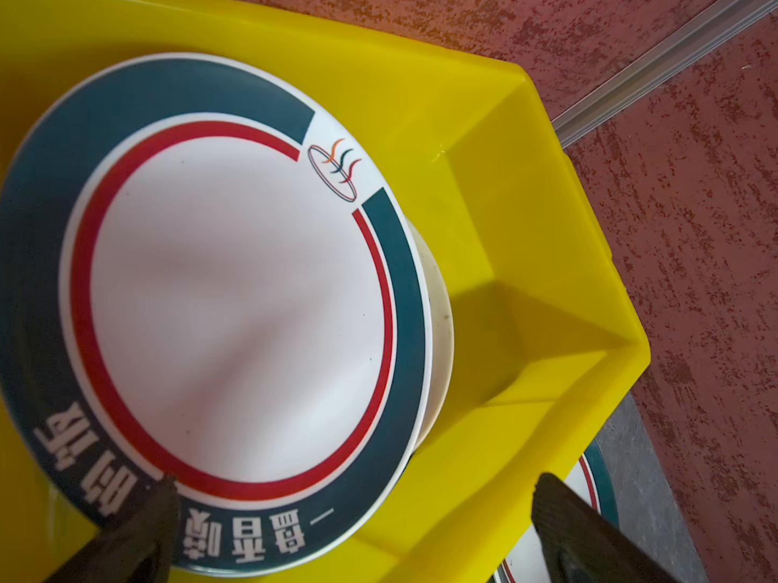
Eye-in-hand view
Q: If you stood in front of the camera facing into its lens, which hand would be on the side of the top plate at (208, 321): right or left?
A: right
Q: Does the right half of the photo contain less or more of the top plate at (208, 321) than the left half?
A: less
